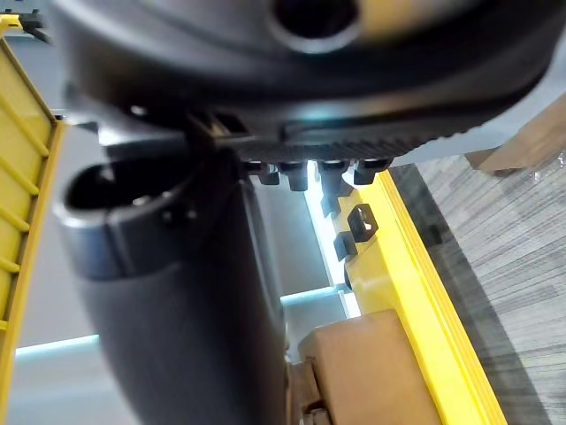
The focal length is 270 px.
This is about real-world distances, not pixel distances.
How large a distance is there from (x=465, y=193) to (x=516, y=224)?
0.557ft

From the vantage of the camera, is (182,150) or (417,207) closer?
(182,150)

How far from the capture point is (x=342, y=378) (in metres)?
0.79

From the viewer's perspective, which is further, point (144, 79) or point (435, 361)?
point (435, 361)

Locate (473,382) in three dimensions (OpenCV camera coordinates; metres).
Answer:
(0.470, 0.420, 0.676)

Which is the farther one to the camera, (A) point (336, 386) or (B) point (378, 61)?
(A) point (336, 386)

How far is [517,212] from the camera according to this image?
71.7 cm

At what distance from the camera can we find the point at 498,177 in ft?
2.48

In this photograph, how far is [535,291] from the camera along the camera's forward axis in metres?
0.69

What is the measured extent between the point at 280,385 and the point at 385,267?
90.1 centimetres

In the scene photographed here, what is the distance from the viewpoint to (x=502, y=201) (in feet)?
2.46

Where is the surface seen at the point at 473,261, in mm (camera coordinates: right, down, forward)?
(591, 139, 855)

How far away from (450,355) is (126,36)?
882 mm

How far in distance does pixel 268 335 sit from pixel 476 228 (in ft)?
3.17

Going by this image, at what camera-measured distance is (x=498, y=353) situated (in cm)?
81.0

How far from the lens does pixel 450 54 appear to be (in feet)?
0.15

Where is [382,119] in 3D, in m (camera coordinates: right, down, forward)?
(0.019, -0.020, 0.054)

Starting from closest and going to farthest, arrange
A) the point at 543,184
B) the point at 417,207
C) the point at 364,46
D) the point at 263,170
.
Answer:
1. the point at 364,46
2. the point at 263,170
3. the point at 543,184
4. the point at 417,207

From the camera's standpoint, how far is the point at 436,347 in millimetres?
735

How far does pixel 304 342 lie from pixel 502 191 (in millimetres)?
727

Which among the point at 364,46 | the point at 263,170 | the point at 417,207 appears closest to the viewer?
the point at 364,46

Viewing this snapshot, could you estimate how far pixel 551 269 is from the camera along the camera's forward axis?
0.65 metres

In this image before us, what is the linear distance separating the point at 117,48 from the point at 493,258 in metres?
0.99
